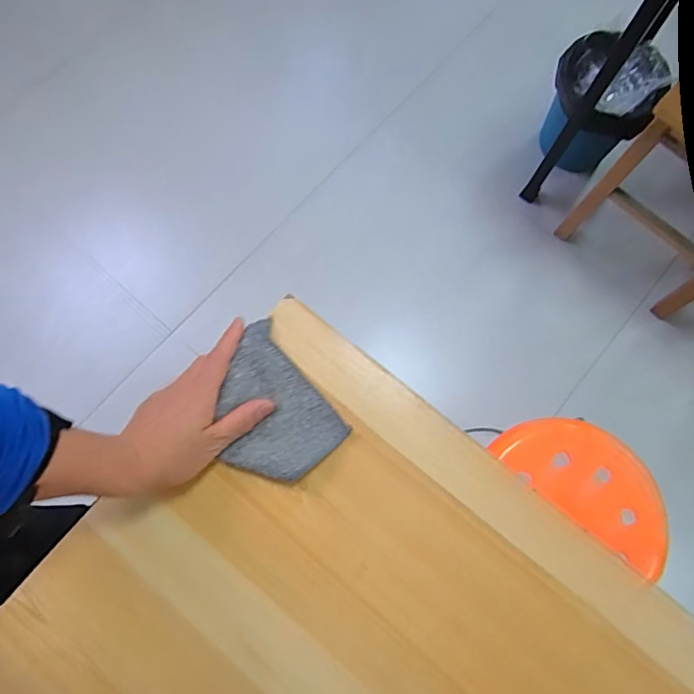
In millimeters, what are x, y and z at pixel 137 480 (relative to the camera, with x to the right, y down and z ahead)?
(-156, 99, 386)

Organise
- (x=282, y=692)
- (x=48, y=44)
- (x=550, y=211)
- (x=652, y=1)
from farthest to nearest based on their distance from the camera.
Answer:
(x=48, y=44) > (x=550, y=211) > (x=652, y=1) > (x=282, y=692)

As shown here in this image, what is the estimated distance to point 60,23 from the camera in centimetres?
157.7

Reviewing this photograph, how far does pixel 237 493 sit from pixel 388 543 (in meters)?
0.132

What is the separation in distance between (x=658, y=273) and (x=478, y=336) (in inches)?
17.70

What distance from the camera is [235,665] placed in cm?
40.6

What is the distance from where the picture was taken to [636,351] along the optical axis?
1196 millimetres

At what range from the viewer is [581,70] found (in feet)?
3.760

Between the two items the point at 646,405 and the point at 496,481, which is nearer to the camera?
the point at 496,481

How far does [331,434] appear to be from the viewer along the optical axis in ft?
1.449

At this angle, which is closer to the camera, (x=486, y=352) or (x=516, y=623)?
(x=516, y=623)

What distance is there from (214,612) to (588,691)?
0.987 feet

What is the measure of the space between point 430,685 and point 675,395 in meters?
1.028

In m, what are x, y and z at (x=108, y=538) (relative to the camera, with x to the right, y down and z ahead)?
(-0.198, 0.159, 0.430)

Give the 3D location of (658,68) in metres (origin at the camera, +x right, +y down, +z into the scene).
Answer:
(0.661, -0.592, 1.099)

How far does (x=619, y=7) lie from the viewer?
50.49 inches

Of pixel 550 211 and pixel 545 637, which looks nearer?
pixel 545 637

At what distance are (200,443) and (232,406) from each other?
4.3cm

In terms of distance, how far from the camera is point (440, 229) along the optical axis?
4.158 ft

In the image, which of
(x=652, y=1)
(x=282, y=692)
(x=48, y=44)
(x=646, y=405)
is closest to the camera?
(x=282, y=692)

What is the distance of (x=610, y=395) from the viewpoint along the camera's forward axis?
3.814ft

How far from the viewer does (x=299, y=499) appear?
436mm

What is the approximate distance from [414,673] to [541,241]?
1.080 meters
